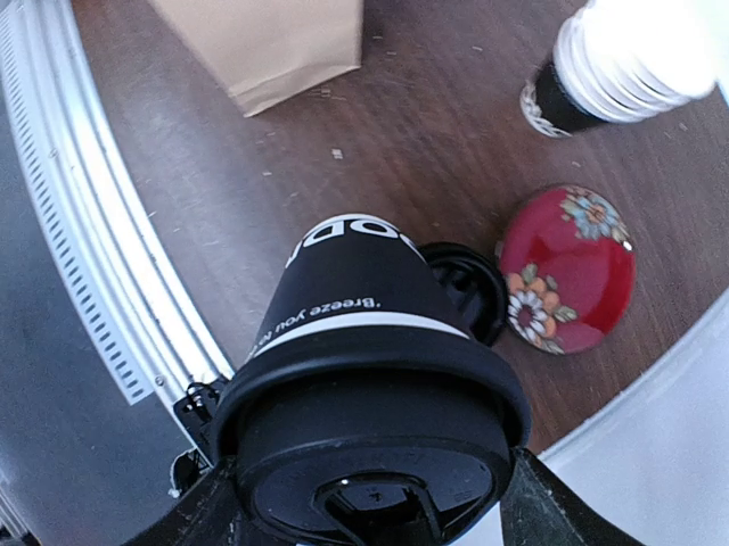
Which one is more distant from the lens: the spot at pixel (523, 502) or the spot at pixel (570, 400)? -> The spot at pixel (570, 400)
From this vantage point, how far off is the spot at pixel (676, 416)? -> Roughly 33 cm
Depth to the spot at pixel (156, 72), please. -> Roughly 31 cm
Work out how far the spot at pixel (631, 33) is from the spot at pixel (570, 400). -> Roughly 34 cm
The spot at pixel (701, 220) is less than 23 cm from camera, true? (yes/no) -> No
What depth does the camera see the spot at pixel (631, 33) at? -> Roughly 16 cm
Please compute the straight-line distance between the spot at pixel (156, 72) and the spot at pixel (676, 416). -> Roughly 68 cm
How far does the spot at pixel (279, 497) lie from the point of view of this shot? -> Roughly 8 cm
